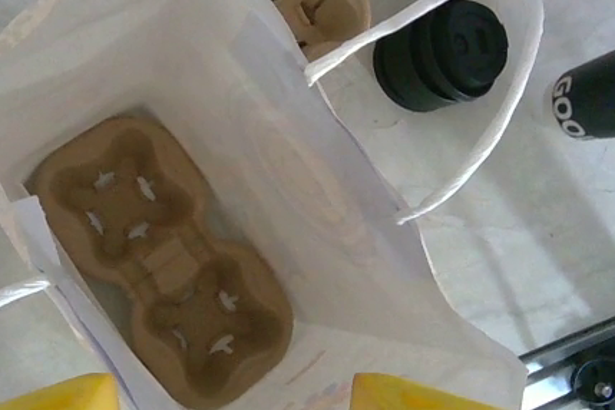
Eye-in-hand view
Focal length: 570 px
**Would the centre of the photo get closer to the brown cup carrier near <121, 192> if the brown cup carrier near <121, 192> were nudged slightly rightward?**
Yes.

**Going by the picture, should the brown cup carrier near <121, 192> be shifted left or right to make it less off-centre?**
Right.

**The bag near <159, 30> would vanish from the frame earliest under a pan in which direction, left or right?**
Right.

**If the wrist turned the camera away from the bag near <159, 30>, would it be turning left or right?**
Right.

